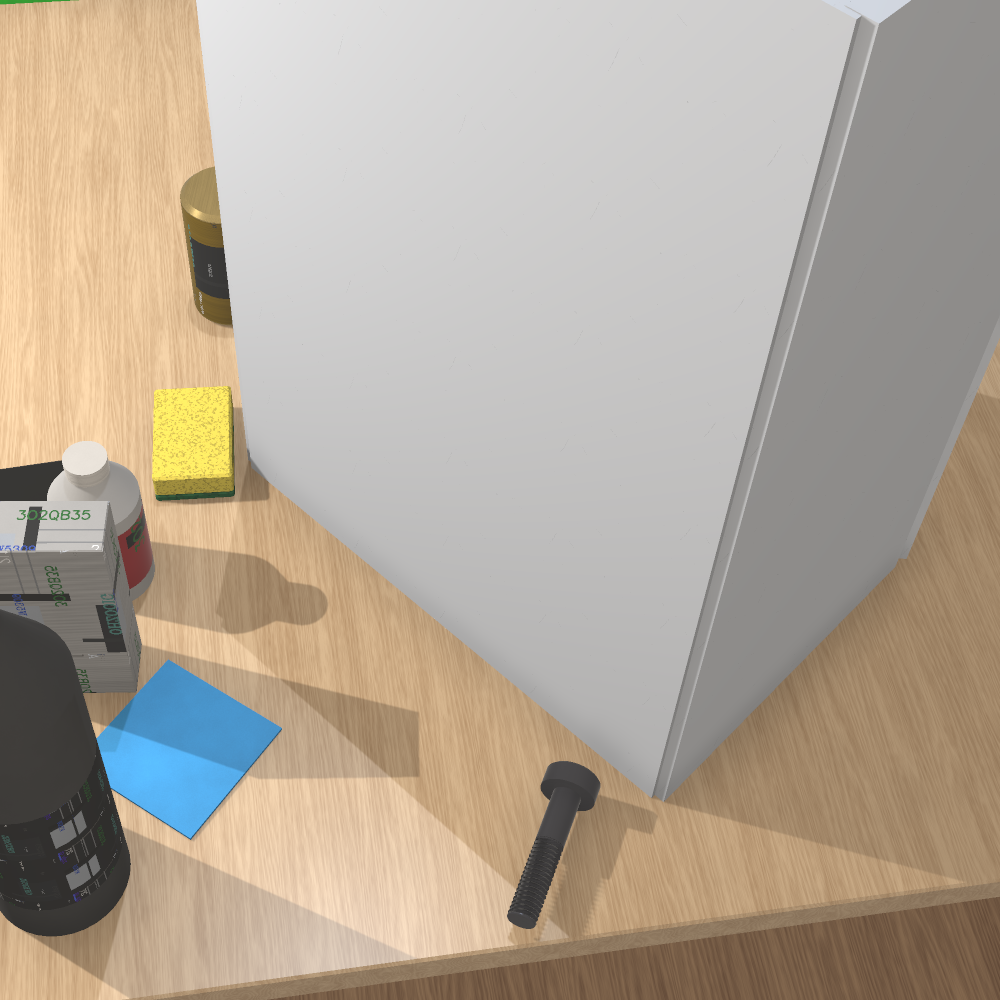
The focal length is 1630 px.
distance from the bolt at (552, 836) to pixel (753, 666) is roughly 17.3 cm
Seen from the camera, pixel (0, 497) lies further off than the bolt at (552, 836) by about 17.1 cm.
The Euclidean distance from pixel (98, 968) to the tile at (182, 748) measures 15.9 cm.
